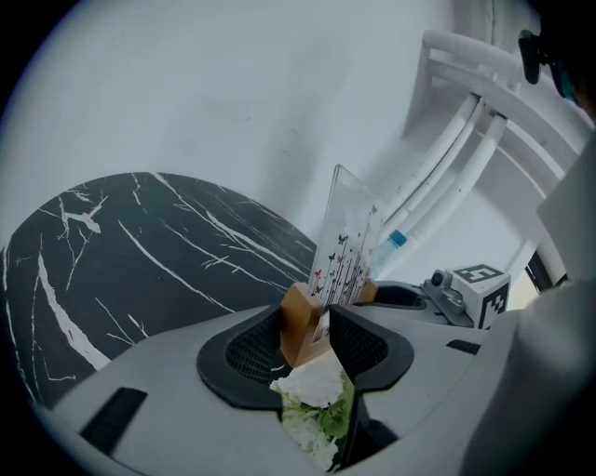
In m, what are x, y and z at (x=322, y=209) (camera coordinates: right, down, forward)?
(0.133, -0.164, 0.824)

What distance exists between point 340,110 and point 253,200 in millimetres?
490

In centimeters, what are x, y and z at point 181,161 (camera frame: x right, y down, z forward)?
(-32.9, -21.0, 29.1)

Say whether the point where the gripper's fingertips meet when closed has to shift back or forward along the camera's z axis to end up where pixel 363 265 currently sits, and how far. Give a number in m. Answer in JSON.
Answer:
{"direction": "forward", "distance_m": 0.020}

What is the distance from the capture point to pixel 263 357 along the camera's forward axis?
80 mm

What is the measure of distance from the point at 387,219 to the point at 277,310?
66.8 centimetres

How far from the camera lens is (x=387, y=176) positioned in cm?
75.6

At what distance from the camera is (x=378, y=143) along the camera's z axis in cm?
66.4

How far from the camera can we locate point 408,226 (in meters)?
0.546

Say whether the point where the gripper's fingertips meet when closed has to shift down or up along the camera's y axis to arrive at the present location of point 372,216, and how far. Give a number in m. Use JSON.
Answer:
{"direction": "up", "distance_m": 0.073}

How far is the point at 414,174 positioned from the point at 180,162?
89.2 cm

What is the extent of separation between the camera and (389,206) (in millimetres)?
581

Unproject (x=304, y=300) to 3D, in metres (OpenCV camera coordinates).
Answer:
(0.003, 0.047, 0.098)

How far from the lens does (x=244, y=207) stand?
417mm

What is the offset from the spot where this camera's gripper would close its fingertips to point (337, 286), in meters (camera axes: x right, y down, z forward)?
(0.024, -0.011, 0.004)

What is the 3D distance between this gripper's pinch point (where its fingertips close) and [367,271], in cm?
6.9

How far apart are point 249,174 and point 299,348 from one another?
49.5 cm

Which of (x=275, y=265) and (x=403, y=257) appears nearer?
(x=275, y=265)

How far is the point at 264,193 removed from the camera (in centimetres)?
53.3

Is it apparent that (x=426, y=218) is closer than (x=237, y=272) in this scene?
No

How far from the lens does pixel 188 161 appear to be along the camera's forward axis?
0.305 meters

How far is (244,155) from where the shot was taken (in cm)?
39.1

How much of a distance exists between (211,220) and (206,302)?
189mm

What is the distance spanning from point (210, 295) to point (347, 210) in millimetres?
204

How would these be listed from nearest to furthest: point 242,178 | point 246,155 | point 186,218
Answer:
point 186,218
point 246,155
point 242,178

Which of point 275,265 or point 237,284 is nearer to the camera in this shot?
point 237,284

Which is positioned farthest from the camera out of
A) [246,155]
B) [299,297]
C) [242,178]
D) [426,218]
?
[426,218]
